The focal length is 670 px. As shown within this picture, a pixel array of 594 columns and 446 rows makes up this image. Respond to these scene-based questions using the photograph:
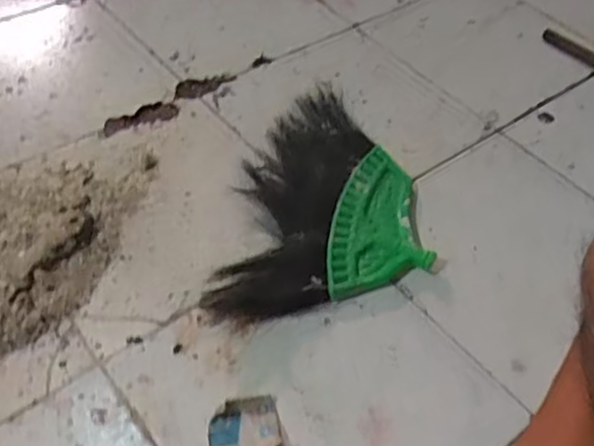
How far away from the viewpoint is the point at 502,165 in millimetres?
898

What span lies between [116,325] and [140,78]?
1.341 ft

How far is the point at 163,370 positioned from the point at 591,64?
81.4 centimetres

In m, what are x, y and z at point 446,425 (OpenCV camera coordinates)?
(0.141, 0.191, 0.630)

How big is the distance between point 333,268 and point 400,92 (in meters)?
0.35

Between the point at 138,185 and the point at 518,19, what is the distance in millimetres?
714

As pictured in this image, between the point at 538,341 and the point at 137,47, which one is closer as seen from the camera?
the point at 538,341

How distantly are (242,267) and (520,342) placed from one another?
299mm

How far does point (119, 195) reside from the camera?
0.80 meters

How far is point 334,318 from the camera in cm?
70.5

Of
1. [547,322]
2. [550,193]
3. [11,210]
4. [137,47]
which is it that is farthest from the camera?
[137,47]

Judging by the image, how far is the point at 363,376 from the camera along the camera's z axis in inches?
26.09

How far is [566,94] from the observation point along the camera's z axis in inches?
38.74

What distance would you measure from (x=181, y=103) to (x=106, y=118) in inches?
3.96

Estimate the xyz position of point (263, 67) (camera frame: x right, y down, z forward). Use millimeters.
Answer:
(-49, -228, 984)

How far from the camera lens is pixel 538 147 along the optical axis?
3.019ft

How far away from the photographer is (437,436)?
62.1 cm

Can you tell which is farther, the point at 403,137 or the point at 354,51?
the point at 354,51

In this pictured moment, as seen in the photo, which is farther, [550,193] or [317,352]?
[550,193]

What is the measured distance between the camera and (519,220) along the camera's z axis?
32.09 inches

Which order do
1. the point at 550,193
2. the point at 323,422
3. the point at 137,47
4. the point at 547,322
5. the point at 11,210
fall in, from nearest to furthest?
the point at 323,422, the point at 547,322, the point at 11,210, the point at 550,193, the point at 137,47

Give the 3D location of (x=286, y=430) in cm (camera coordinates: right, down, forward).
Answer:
(-0.9, 19.1, 61.8)

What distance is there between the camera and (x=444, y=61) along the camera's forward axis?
1.04 metres
